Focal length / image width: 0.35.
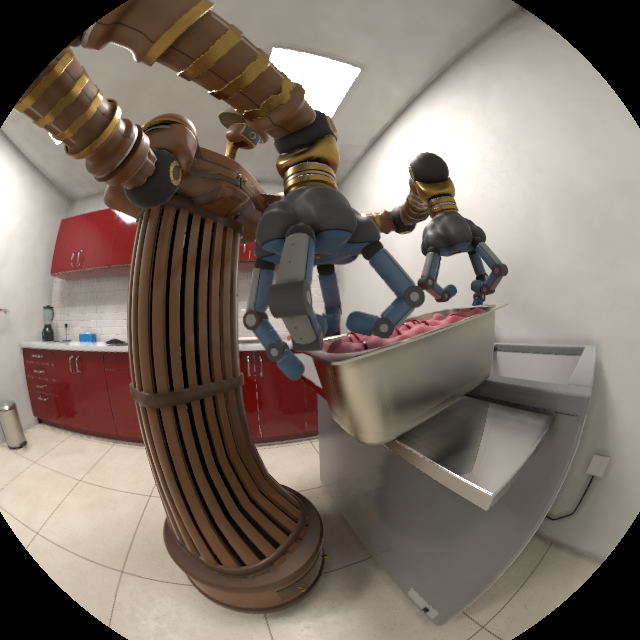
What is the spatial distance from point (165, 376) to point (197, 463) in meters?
0.26

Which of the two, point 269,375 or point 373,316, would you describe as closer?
point 373,316

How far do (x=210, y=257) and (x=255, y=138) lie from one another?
0.41 m

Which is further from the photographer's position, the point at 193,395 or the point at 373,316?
the point at 193,395

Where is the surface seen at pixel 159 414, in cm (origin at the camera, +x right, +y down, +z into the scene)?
(-41.0, 24.1, 43.6)

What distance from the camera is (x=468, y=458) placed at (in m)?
0.16

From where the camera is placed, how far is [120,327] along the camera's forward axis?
160.5 centimetres

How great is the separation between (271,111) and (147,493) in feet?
5.50

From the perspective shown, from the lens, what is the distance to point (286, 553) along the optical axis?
414 mm

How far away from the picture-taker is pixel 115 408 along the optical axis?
1158 mm

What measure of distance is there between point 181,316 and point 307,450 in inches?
58.40

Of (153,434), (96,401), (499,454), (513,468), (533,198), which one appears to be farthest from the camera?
(96,401)

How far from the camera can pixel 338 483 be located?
2.817 ft

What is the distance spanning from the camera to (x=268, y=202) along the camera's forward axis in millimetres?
666

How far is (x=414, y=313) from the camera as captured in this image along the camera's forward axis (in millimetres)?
1317

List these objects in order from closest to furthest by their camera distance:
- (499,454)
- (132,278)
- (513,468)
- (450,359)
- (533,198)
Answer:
(513,468) → (499,454) → (450,359) → (132,278) → (533,198)

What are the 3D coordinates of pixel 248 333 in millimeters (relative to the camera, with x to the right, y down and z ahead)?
(-679, 128, 2059)

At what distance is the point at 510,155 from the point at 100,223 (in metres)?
3.01

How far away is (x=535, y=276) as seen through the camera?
1.910ft

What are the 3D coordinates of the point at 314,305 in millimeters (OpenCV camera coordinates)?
(-56, -148, 2287)

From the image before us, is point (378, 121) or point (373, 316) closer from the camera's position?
point (373, 316)

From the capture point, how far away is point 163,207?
44.2 cm

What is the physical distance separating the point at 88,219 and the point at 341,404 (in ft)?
8.84
